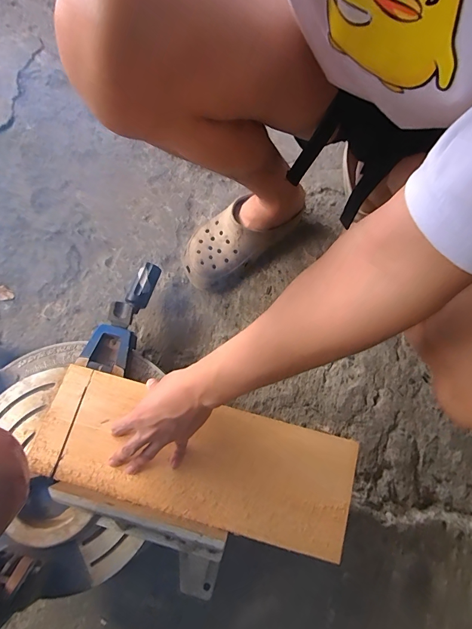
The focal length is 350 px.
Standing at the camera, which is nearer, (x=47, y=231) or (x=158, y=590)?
(x=158, y=590)

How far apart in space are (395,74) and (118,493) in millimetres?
521

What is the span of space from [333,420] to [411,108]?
17.94 inches

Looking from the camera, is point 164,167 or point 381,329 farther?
point 164,167

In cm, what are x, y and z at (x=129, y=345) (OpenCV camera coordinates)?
(-16.0, 4.7, 53.1)

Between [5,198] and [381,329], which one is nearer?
[381,329]

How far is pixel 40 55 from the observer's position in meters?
0.79

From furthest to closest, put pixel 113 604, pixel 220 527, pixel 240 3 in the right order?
pixel 113 604 > pixel 220 527 > pixel 240 3

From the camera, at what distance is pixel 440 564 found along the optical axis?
522 millimetres

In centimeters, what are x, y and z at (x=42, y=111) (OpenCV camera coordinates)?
(-40.7, -42.7, 74.0)

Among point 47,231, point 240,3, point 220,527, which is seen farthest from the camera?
point 47,231

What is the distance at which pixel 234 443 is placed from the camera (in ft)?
1.55

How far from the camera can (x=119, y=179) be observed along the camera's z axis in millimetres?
695

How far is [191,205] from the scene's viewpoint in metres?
0.69

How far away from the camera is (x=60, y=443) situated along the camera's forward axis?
18.55 inches

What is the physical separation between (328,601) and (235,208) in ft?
2.04

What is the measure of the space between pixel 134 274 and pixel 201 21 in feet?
1.47

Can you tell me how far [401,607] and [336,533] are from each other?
19.1cm

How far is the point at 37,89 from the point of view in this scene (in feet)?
2.50

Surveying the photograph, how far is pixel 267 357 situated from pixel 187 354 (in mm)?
334

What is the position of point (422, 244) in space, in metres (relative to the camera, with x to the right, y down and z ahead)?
(0.107, -0.040, 0.201)

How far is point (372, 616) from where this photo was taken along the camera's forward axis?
0.50 meters

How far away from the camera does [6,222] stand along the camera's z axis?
683mm
